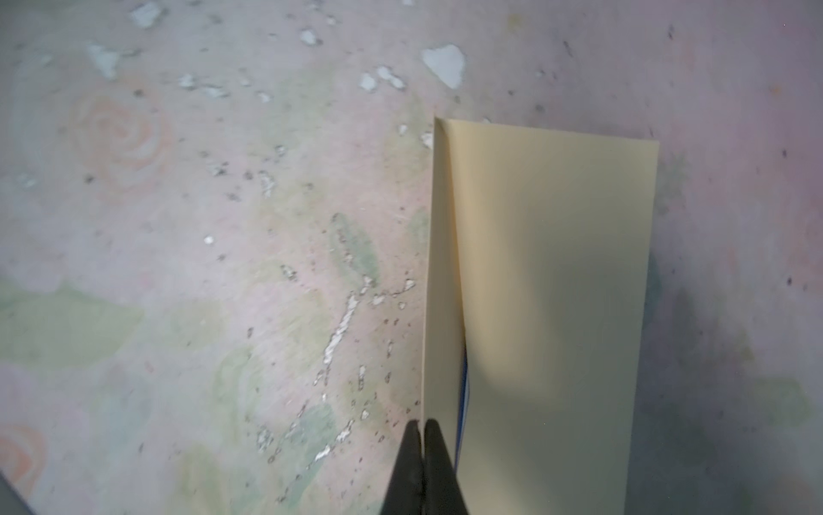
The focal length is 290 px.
Along the tool axis, the letter at 464,392 sits beyond the tool tip by 40mm.
Measured left/right from the fingertips, the letter at 464,392 sits 24mm right.
